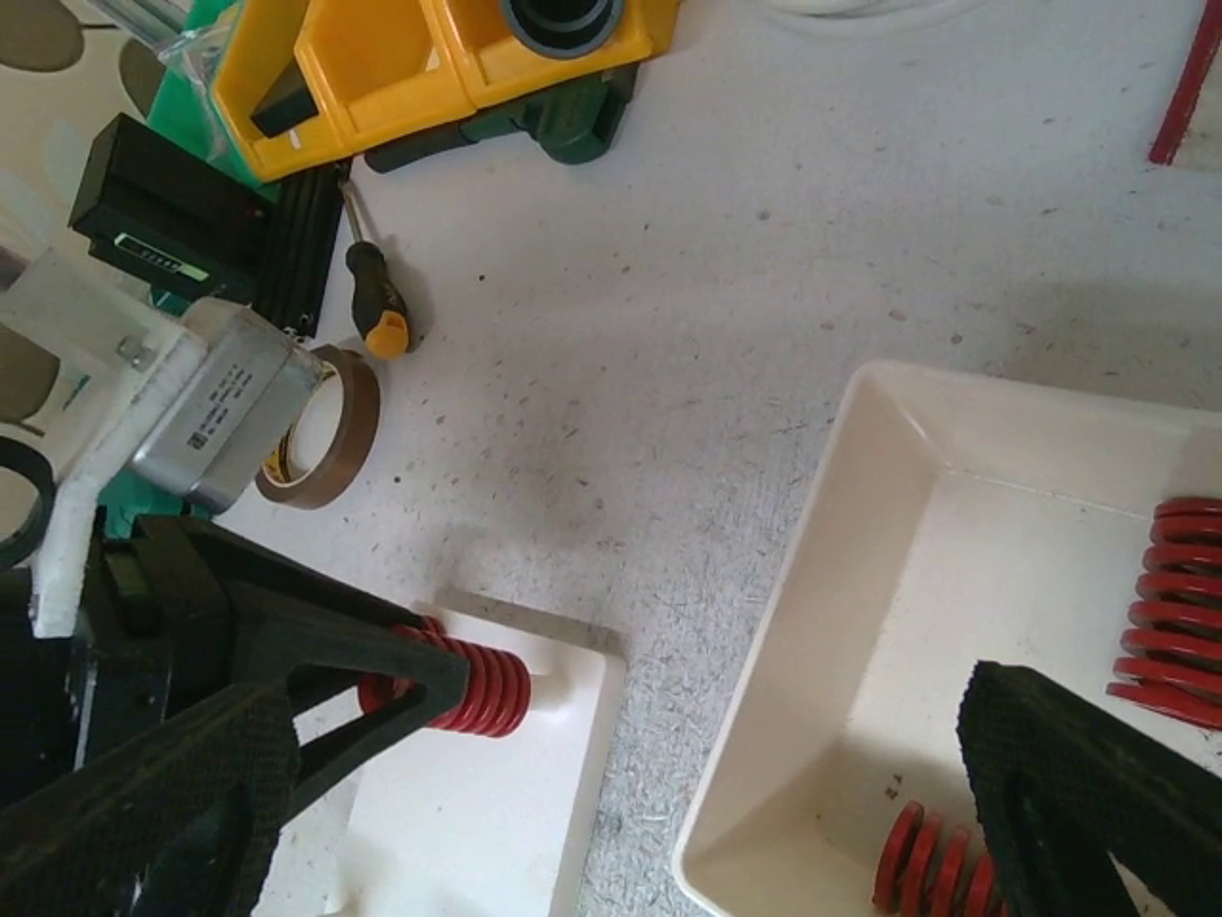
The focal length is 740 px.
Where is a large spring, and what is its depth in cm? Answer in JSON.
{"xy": [1169, 669], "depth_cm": 17.5}
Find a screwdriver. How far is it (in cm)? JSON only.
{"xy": [379, 310], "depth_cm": 42.1}
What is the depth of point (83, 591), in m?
0.137
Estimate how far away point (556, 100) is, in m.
0.388
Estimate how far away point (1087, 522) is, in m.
0.215
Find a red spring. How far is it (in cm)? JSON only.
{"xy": [493, 707], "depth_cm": 23.3}
